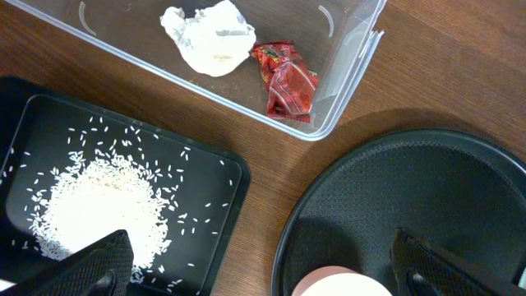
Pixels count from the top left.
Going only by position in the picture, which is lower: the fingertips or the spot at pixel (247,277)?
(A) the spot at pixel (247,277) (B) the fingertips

(A)

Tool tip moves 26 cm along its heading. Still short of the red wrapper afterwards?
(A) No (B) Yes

(A)

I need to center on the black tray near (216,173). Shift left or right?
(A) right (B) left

(B)

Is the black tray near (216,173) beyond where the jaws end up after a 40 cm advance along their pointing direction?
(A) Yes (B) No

(B)

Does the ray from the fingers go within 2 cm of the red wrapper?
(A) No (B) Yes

(A)

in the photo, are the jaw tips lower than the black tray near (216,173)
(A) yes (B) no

(A)

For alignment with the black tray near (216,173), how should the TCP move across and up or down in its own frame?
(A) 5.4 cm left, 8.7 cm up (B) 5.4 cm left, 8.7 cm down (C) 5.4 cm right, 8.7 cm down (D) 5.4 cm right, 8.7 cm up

(B)

